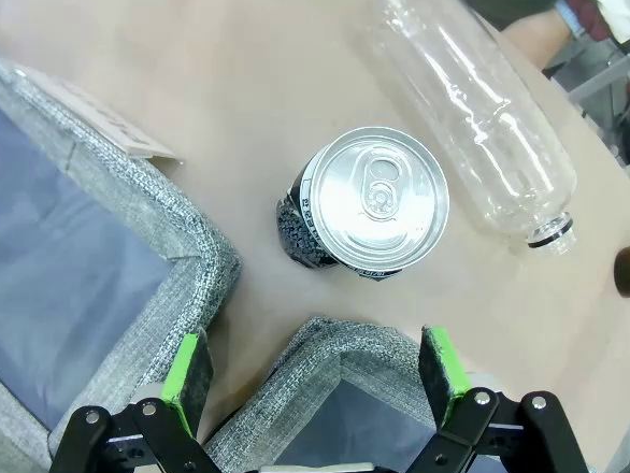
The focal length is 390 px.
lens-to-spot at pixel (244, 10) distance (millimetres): 281
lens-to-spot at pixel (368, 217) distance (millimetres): 138
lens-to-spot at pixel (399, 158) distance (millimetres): 141
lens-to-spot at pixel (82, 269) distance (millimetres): 232
